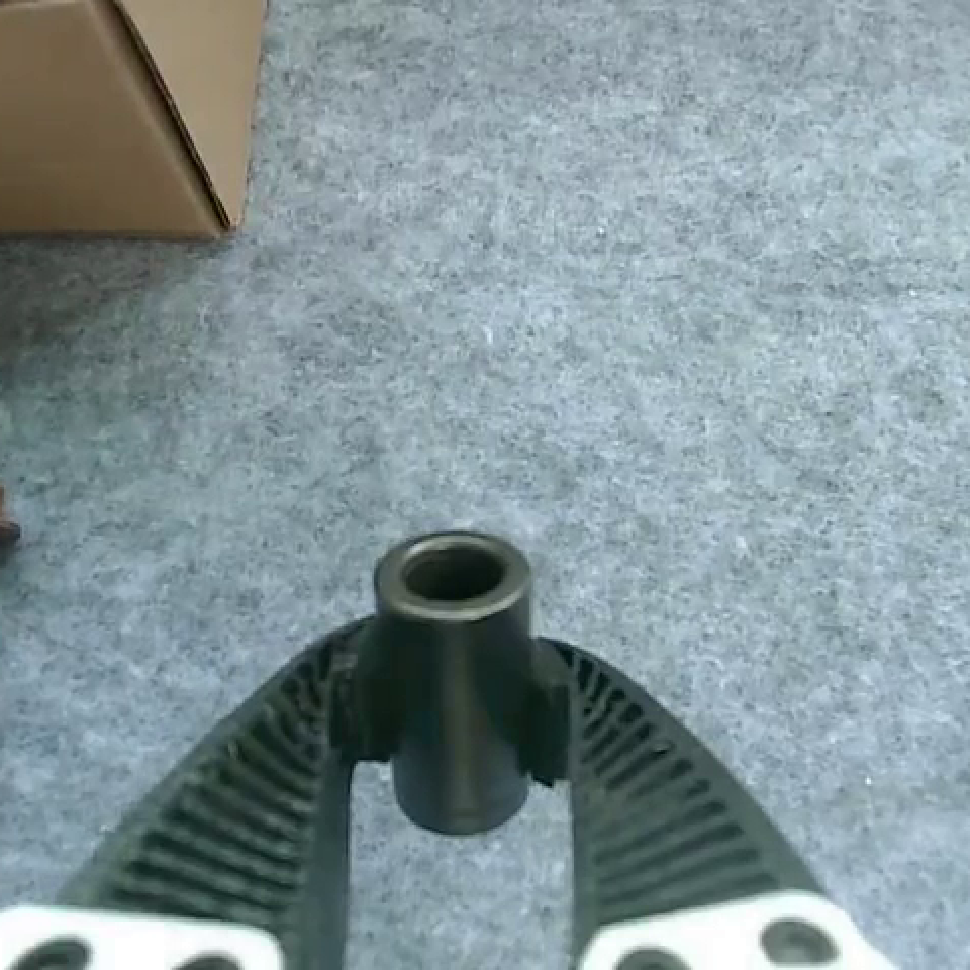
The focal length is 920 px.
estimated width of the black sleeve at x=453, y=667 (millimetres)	22
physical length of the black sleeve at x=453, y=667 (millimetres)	39
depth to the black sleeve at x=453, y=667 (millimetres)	104
